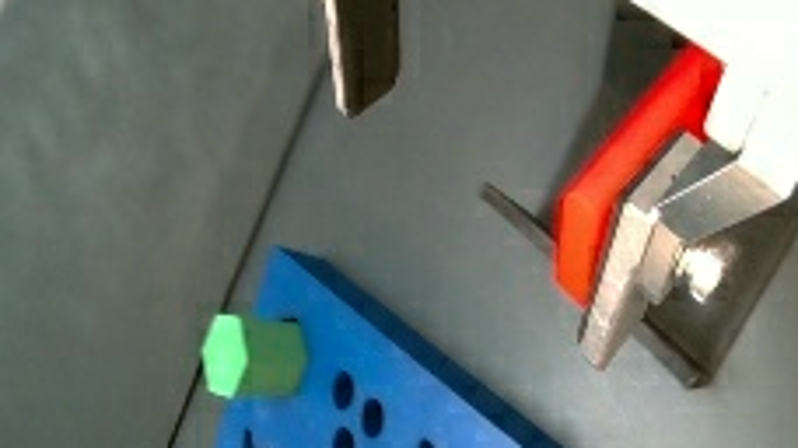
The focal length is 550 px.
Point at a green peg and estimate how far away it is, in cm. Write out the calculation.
Location: (239, 355)
Edges: (204, 357), (306, 357)
Span in pixels = 306 − 204 = 102 px
True span ≈ 6.2 cm
Depth = focal length × true span ÷ span in pixels = 550 × 6.2 ÷ 102 = 33.4 cm
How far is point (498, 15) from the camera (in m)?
0.364
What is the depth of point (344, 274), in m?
0.416
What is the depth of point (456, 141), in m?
0.374
